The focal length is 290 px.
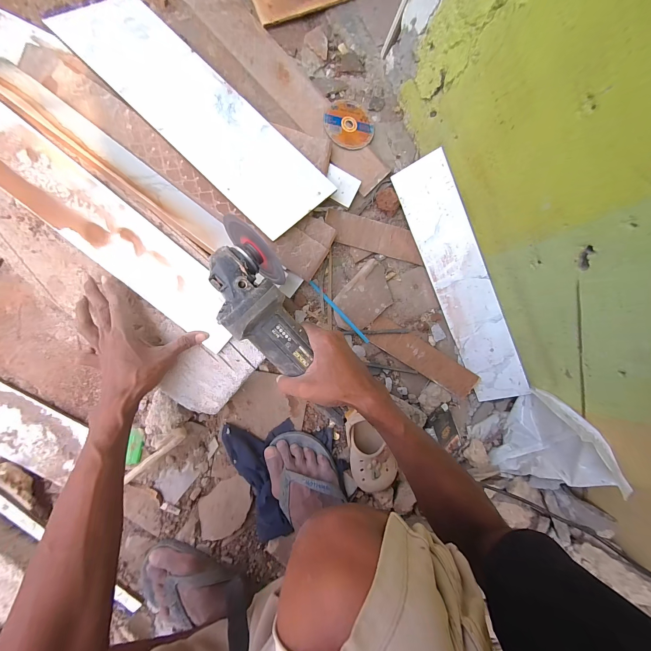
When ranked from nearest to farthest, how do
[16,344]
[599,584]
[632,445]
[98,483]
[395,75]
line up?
[599,584] → [98,483] → [632,445] → [16,344] → [395,75]

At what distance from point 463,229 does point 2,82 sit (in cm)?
70.8

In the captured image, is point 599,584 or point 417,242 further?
point 417,242

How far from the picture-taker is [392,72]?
21.31 inches

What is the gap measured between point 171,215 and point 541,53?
0.504 meters

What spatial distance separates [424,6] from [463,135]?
0.616 ft

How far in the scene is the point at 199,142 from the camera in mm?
458

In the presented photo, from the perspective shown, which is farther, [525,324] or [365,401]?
[525,324]

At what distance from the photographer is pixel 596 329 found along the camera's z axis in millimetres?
395

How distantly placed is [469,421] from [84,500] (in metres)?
0.630

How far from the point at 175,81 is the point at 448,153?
47.6 cm

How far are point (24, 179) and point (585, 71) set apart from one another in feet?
2.252

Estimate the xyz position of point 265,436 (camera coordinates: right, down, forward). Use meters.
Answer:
(-0.112, 0.208, 0.536)

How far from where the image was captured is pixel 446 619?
0.520 feet

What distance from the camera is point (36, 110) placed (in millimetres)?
380

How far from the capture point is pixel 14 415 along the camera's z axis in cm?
47.2

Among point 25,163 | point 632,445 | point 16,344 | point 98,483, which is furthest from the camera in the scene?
point 16,344

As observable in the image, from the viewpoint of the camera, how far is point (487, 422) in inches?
23.65

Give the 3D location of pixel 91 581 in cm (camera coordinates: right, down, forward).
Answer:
(-20.9, 22.9, 25.5)

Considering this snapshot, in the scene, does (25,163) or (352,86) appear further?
(352,86)

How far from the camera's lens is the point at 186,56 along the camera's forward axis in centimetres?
48.5

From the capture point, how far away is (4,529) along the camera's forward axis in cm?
43.0

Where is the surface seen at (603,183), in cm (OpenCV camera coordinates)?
(31.2, -16.0, 32.0)
